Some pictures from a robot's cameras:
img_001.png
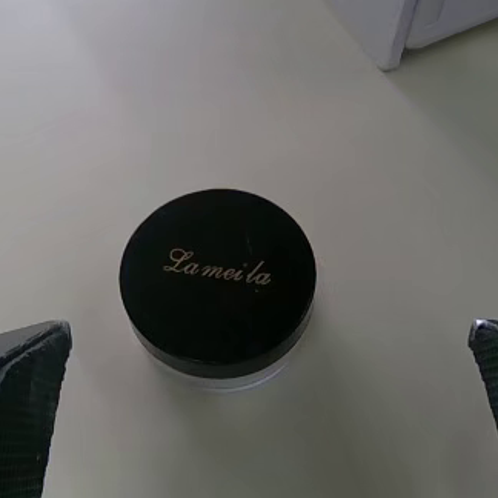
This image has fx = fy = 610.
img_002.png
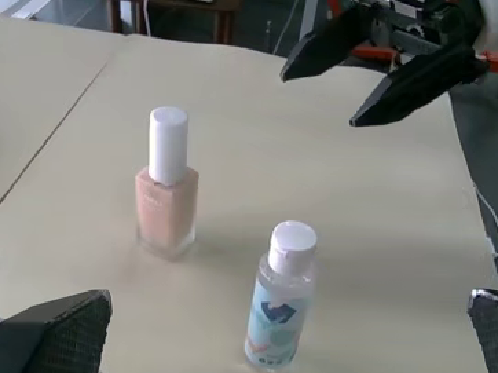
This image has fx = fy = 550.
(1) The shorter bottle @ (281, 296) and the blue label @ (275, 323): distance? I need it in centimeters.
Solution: They're about 2.1 cm apart.
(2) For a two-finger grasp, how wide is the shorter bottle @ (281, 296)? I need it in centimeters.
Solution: Around 3.3 cm across.
